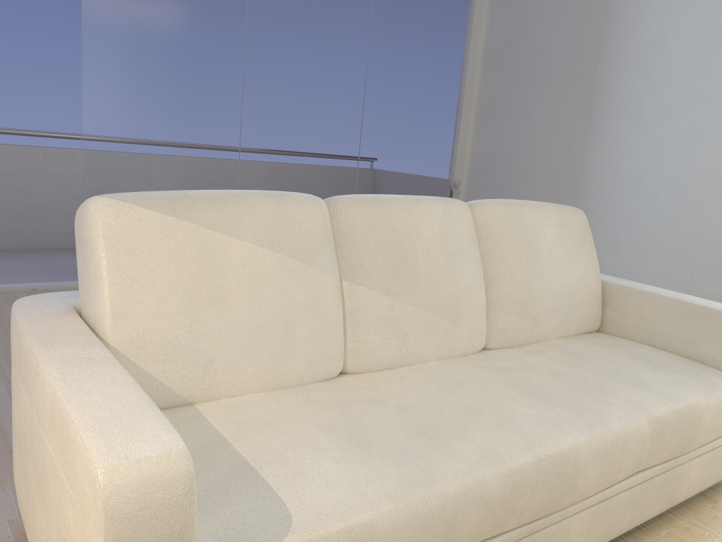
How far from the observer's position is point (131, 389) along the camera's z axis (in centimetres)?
103

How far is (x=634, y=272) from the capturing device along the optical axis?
4255 mm

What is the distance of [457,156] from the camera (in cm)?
536

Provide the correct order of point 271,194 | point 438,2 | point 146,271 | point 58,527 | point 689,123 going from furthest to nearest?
point 438,2
point 689,123
point 271,194
point 146,271
point 58,527

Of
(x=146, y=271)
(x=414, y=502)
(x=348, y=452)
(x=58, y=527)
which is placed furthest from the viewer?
(x=146, y=271)

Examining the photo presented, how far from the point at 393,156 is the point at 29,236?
2.78 metres

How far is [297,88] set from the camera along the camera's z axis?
171 inches

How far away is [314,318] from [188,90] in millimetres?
2772

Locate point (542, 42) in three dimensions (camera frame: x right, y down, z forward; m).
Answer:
(1.38, -1.74, 4.77)

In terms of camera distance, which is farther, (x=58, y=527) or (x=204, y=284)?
(x=204, y=284)

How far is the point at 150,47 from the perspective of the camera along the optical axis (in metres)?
3.72

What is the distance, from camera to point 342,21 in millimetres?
4451

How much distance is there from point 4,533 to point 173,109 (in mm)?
2886

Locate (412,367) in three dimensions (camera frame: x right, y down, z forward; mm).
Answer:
(149, 280, 1821)

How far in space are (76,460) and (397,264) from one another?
1090 mm

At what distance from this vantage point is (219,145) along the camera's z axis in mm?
4101

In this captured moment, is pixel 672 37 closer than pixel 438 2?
Yes

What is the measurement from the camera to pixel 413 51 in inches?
192

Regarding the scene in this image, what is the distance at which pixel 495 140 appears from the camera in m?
5.17

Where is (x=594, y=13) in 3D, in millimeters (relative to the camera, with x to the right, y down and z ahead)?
(1643, -1813, 4410)

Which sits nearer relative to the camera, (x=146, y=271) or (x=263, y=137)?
(x=146, y=271)

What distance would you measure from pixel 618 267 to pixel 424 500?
11.9 ft

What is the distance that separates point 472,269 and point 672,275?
2.63 m
